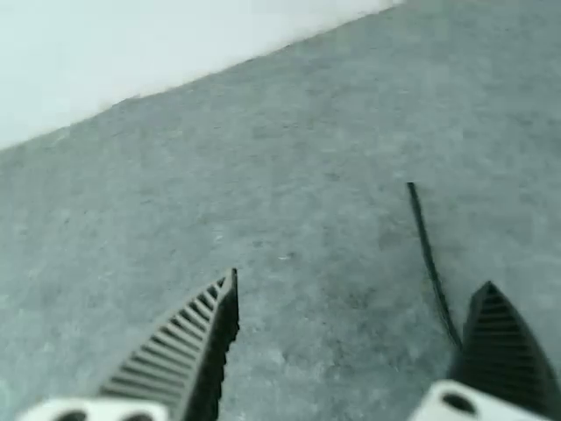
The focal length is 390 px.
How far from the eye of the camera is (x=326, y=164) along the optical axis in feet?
0.982

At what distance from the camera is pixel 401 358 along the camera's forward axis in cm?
21.6

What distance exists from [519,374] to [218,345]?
0.218 feet

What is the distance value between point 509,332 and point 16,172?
1.402ft

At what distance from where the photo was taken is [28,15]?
0.321m

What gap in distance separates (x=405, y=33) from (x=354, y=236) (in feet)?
0.694

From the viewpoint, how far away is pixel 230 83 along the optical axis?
0.378 metres

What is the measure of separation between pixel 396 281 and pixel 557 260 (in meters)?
0.090

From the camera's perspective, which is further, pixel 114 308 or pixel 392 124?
pixel 392 124

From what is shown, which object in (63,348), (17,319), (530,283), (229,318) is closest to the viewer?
(229,318)

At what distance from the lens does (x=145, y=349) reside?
0.089 m

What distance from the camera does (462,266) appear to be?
0.235 meters

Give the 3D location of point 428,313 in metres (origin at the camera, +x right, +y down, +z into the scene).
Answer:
(0.085, 0.058, 0.225)

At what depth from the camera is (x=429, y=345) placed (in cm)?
21.6

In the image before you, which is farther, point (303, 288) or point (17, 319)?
point (17, 319)

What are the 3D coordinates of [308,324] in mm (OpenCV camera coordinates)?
(17, 68, 237)

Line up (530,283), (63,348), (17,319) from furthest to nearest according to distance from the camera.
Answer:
(17,319)
(63,348)
(530,283)

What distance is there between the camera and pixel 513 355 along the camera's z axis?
87 millimetres

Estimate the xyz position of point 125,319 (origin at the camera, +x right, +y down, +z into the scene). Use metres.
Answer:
(-0.102, 0.072, 0.265)

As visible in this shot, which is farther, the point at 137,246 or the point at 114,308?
the point at 137,246

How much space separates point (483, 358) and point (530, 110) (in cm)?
25.9

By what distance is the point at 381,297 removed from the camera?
0.236m

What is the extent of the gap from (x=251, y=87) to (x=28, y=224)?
0.228 metres
